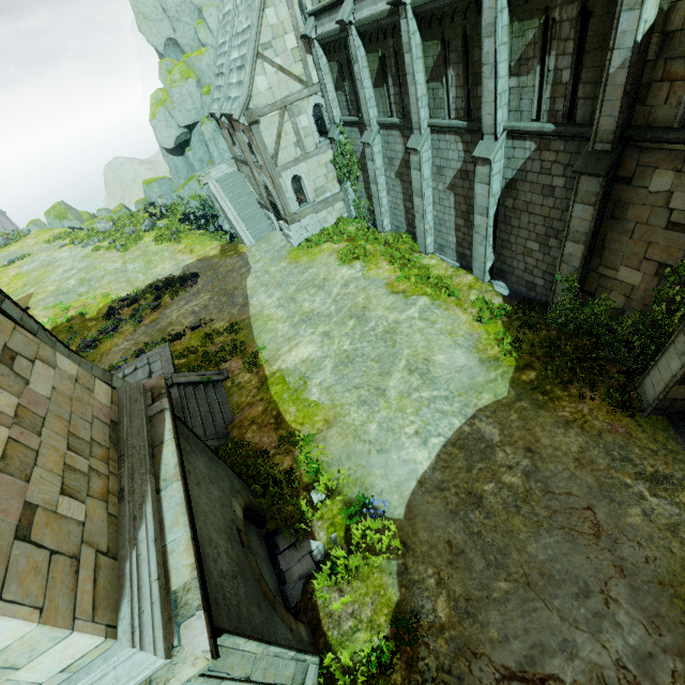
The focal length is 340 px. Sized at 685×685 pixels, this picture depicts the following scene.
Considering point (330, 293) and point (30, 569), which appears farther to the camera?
point (330, 293)

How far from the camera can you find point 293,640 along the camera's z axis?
662 centimetres

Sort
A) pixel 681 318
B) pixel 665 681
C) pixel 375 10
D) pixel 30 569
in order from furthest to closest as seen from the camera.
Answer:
pixel 375 10 → pixel 681 318 → pixel 665 681 → pixel 30 569

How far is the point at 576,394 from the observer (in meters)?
10.0

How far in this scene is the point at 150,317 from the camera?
829 inches

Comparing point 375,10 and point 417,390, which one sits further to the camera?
point 375,10

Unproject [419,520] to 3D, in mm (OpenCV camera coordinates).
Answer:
(1939, 4516, 8680)

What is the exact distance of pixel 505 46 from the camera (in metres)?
9.60

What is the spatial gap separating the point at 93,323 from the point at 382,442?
2187cm

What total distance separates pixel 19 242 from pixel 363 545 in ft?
178

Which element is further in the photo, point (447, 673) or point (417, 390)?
point (417, 390)

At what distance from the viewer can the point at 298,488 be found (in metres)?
10.1

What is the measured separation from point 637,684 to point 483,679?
8.44 ft

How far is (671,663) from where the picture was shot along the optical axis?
6.06 m

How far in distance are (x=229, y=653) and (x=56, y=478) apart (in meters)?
3.16

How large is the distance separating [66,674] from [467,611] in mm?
7031

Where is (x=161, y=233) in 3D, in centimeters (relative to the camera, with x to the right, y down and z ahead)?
(-1525, -913, 2880)

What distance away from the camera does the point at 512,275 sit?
1347cm

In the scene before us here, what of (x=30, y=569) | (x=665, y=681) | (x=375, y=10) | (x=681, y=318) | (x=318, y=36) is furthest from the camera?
(x=318, y=36)

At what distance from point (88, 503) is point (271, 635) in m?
3.90

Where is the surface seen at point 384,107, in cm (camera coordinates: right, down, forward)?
(191, -1061, 1547)

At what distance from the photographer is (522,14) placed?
8.93 meters

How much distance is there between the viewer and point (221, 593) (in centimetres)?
513
